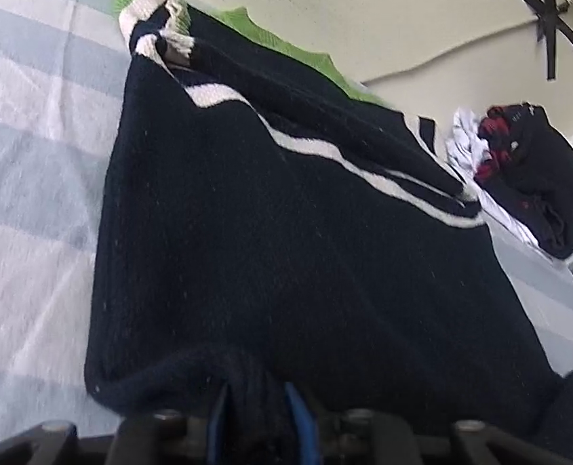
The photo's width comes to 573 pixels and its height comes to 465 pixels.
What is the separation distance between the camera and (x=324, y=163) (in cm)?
35.4

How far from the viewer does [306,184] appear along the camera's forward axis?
0.32 meters

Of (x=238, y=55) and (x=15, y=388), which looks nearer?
(x=15, y=388)

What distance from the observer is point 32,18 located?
0.29m

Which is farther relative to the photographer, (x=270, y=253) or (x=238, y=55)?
(x=238, y=55)

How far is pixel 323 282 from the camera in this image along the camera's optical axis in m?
0.24

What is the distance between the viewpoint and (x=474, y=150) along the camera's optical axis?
1.971 feet

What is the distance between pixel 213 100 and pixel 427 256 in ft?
0.61

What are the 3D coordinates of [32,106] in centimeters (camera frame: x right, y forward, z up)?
(-12.8, 22.9, 6.6)

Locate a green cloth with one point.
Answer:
(251, 28)

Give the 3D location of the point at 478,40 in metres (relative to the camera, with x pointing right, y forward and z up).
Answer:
(0.271, 0.643, 0.275)

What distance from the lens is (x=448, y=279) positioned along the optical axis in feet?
1.17

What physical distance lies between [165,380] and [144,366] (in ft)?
0.04

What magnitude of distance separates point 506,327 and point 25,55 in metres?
0.38

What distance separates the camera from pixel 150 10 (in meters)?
0.35

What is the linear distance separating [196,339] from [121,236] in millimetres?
52

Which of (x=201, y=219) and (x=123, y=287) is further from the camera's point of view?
(x=201, y=219)

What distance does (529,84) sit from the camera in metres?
0.72

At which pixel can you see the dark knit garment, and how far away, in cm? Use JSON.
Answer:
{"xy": [292, 248], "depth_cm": 24.6}
